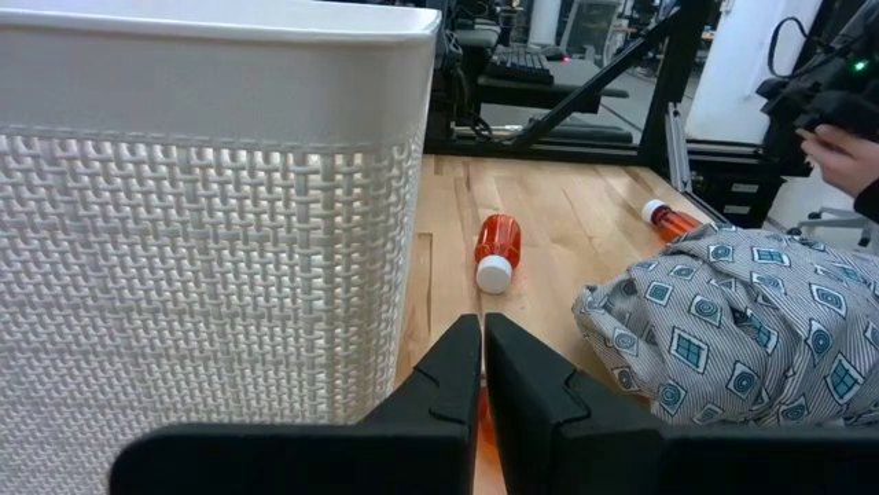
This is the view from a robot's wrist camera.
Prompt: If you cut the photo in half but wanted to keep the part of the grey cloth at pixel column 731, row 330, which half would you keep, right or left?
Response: right

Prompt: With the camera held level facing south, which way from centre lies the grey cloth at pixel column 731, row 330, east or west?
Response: west

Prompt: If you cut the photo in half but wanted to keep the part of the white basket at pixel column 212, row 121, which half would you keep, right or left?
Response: left

